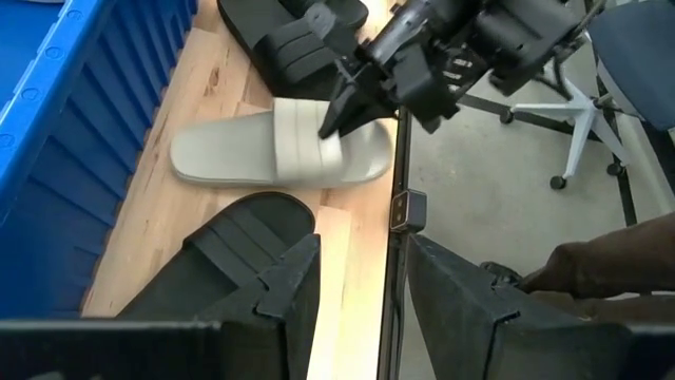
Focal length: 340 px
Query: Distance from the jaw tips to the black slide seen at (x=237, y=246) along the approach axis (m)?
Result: Approximately 0.20 m.
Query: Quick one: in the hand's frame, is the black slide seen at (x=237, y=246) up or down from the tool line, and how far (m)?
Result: 0.11 m down.
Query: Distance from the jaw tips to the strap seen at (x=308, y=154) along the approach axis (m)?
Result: Approximately 0.27 m.
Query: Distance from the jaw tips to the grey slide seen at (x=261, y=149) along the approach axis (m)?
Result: Approximately 0.31 m.
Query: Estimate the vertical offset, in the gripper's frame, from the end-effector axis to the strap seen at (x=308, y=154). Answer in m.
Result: 0.03 m down.
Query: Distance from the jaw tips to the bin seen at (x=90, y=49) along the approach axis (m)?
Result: Approximately 0.16 m.
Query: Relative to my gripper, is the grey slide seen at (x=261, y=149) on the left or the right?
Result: Left!
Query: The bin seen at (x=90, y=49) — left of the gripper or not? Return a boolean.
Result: True
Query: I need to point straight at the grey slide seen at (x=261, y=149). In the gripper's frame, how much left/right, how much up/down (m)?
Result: 0.11 m left, then 0.04 m down.
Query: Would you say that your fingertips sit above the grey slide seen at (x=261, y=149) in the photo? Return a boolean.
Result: False.
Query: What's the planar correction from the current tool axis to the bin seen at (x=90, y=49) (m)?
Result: 0.19 m left, then 0.07 m up.
